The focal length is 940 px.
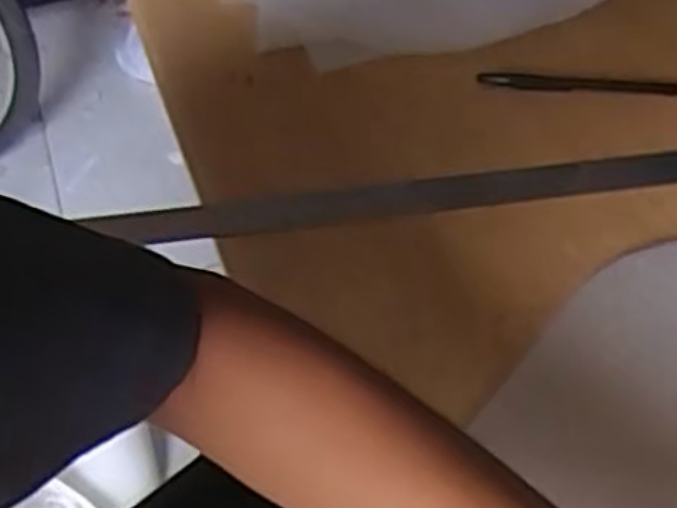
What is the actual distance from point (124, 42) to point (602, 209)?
5.071ft

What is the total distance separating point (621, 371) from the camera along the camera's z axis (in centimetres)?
47.2

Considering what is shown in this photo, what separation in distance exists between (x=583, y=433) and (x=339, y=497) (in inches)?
6.08

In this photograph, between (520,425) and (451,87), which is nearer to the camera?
(520,425)

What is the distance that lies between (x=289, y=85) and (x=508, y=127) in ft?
0.52

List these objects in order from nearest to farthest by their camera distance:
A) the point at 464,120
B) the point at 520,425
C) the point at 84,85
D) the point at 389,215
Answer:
the point at 520,425
the point at 389,215
the point at 464,120
the point at 84,85

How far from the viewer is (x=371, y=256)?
21.46 inches

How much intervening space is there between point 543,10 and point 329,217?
0.812 ft

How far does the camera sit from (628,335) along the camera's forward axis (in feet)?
1.60

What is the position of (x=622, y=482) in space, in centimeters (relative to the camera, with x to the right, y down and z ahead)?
(13.2, 10.6, 43.0)

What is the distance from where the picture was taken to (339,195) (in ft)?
1.95

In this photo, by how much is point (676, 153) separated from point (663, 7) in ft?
0.54

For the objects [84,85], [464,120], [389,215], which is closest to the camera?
[389,215]

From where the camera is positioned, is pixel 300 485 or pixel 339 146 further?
pixel 339 146

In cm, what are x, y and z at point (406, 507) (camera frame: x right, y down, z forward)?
(2.4, 9.1, 33.6)

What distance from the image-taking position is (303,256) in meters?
0.55

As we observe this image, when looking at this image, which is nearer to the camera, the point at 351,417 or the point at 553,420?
the point at 351,417

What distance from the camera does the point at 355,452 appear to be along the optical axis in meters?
0.34

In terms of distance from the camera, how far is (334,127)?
656 millimetres

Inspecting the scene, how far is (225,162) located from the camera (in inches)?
25.65

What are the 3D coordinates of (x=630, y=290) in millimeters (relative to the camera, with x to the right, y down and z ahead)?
(159, 20, 505)

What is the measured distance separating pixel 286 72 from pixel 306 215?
143 mm

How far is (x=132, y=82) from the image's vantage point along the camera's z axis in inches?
76.75
